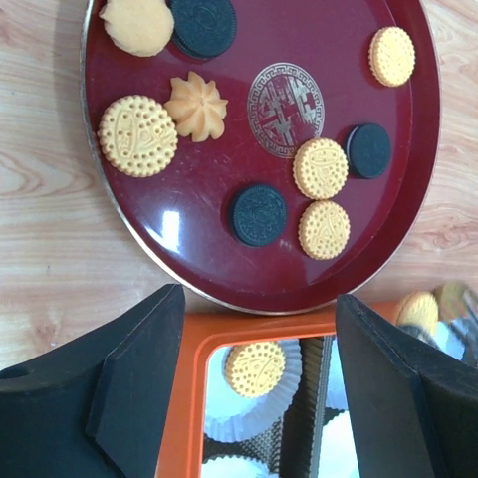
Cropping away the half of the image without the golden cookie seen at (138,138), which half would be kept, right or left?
left
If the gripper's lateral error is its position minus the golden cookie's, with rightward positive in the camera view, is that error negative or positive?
positive
